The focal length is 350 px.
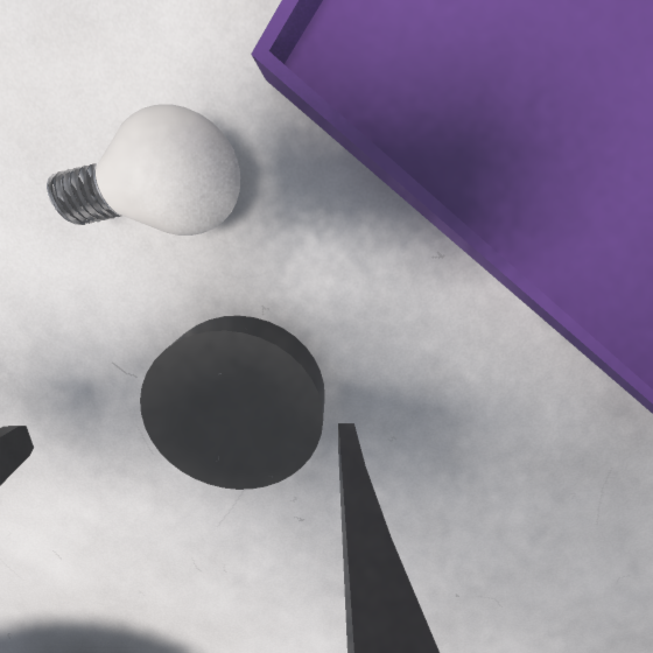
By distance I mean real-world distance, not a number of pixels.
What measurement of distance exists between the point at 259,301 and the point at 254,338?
1.5 cm

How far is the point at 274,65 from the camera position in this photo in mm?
69

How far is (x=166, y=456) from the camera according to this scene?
104 millimetres

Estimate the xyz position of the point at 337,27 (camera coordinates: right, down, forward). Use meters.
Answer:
(0.002, -0.066, 0.077)

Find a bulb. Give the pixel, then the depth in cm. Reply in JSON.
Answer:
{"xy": [155, 175], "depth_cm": 6.6}

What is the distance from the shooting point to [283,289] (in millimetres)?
100

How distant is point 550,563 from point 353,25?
183 millimetres

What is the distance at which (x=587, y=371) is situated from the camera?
10.5cm

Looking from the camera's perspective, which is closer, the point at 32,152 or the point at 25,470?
the point at 32,152

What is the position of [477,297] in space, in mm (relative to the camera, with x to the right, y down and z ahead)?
(43, -8, 99)

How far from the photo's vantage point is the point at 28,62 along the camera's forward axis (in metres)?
0.084

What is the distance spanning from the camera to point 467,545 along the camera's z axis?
0.130 m

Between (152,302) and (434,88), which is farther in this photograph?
(152,302)

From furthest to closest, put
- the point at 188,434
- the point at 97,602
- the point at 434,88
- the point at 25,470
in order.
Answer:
the point at 97,602
the point at 25,470
the point at 188,434
the point at 434,88

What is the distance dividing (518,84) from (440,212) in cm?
3.5

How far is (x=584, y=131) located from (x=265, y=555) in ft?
0.549

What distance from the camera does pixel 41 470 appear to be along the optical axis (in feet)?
0.407

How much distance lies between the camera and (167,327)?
0.344ft

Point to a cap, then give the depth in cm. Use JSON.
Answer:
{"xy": [234, 402], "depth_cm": 9.7}
